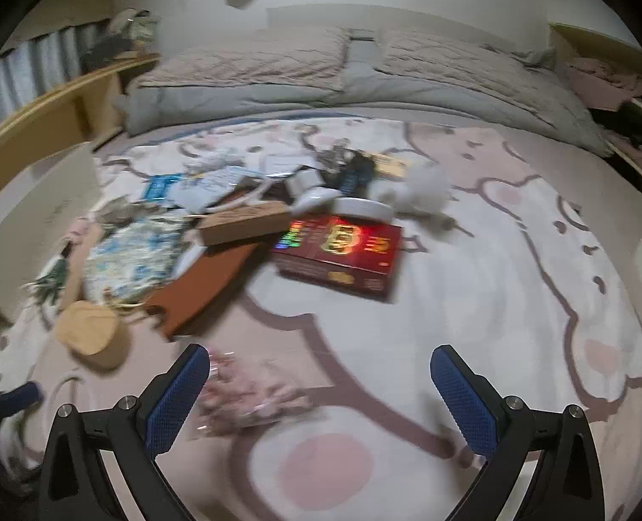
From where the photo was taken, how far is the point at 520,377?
0.118 metres

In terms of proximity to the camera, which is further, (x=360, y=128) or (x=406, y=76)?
(x=406, y=76)

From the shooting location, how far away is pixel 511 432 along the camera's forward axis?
1.80 inches

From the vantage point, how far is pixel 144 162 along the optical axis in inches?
15.86

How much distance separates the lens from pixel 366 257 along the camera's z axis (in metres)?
0.172

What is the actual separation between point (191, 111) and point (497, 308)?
84.8 centimetres

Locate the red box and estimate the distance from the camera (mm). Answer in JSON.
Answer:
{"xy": [341, 251], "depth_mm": 179}

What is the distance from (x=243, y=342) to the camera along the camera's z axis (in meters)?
0.153

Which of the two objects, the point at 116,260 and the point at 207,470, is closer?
the point at 207,470

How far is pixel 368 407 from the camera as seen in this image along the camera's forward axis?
12.0 centimetres

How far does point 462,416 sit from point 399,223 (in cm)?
18.5

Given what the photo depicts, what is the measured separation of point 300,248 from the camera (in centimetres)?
18.5

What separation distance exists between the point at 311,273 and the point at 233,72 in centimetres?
76.9

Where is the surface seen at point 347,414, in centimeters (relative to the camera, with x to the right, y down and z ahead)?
(1.4, 8.0, 11.9)

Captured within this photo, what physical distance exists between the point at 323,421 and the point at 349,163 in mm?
212

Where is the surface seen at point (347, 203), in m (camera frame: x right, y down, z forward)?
(0.020, -0.044, 0.200)

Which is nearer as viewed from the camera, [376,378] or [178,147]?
[376,378]

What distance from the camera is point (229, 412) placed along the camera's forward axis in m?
0.119

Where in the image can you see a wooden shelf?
(57,112)
